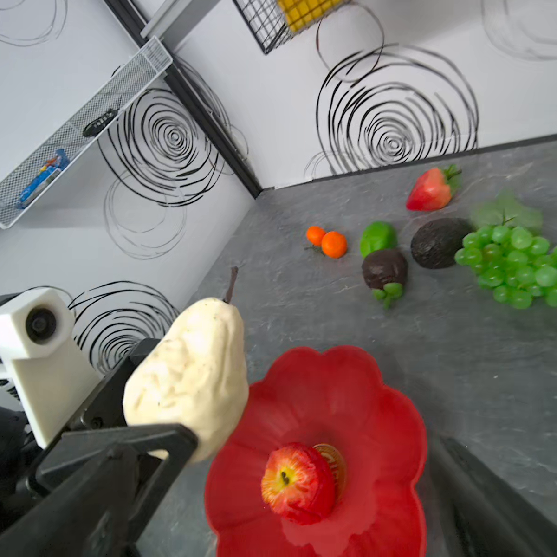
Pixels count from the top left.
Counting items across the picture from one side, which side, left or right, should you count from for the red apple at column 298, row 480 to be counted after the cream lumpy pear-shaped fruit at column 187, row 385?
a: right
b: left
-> b: left
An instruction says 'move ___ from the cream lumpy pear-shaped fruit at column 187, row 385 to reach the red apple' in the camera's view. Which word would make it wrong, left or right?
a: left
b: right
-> a: left
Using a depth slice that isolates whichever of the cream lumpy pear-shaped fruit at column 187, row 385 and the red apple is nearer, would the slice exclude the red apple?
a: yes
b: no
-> a: yes
